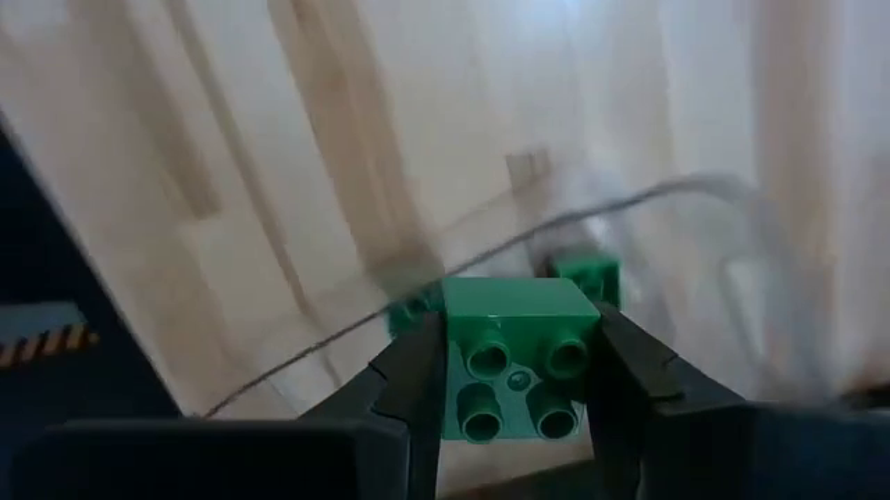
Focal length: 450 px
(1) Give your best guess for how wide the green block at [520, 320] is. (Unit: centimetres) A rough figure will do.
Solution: 3 cm
